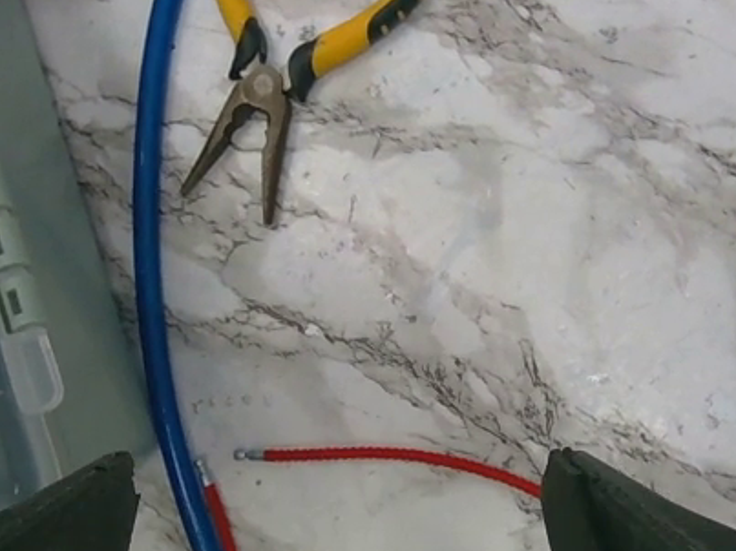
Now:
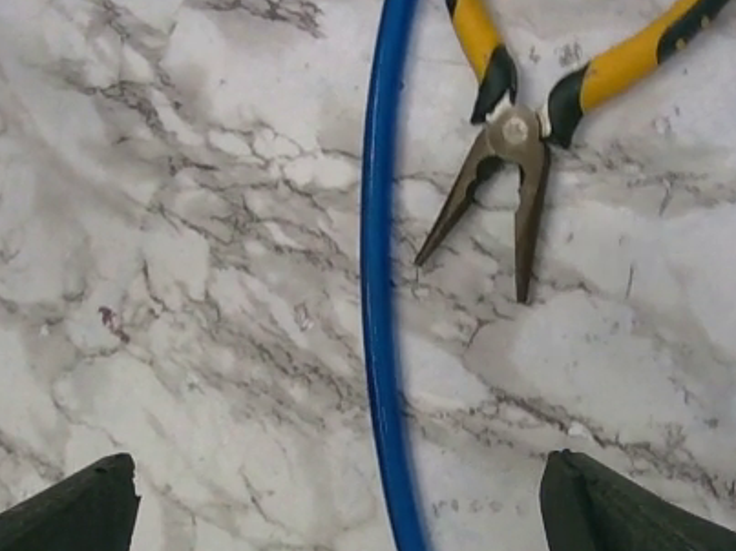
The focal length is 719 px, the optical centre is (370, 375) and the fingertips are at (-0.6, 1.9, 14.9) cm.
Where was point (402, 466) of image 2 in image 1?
[167, 371]
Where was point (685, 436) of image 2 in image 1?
[393, 330]
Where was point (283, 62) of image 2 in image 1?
[69, 19]
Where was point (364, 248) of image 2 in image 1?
[137, 181]
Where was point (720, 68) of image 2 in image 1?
[413, 52]
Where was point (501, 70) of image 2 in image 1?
[253, 36]
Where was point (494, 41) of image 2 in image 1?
[247, 13]
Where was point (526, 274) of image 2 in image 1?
[271, 203]
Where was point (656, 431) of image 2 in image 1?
[372, 327]
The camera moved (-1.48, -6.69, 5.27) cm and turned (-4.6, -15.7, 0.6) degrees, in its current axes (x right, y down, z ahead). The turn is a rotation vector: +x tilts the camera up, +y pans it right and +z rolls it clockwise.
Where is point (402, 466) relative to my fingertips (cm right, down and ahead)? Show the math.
Same point in image 1: (167, 371)
Lens distortion: small
With the camera's turn undone = (167, 371) rotated by (4.6, 15.7, -0.6) degrees = (369, 315)
Parallax in y = 315 − 466 = -151 px
Pixels from centre = 315 − 375 = -60 px
Depth = (focal length × move down − pixels from centre × move ahead) / parallax = (719 × (-6.69) − (-60) × 5.27) / (-151) = (-4810.11 − (-316.2)) / (-151) = -4493.91 / (-151) = 29.8 cm
Right of the camera = (x − centre x) × depth / focal length = (402 − 370) × 29.8 / 719 = 1.3 cm
Down from the camera = (y − centre y) × depth / focal length = (466 − 375) × 29.8 / 719 = 3.8 cm
Offset = (right, down, depth) − fingertips = (1.3, 3.8, 29.8) − (-0.6, 1.9, 14.9) = (1.9, 1.9, 14.9) cm
Between the fingers? no
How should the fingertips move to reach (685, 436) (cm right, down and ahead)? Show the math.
Same point in image 1: (393, 330)
Lens distortion: small
With the camera's turn undone = (393, 330) rotated by (4.6, 15.7, -0.6) degrees = (598, 266)
Parallax in y = 266 − 436 = -170 px
Pixels from centre = 266 − 375 = -109 px
Depth = (focal length × move down − pixels from centre × move ahead) / parallax = (719 × (-6.69) − (-109) × 5.27) / (-170) = (-4810.11 − (-574.43)) / (-170) = -4235.68 / (-170) = 24.9 cm
Right of the camera = (x − centre x) × depth / focal length = (685 − 370) × 24.9 / 719 = 10.9 cm
Down from the camera = (y − centre y) × depth / focal length = (436 − 375) × 24.9 / 719 = 2.1 cm
Offset = (right, down, depth) − fingertips = (10.9, 2.1, 24.9) − (-0.6, 1.9, 14.9) = (11.5, 0.2, 10.0) cm
Between the fingers? no
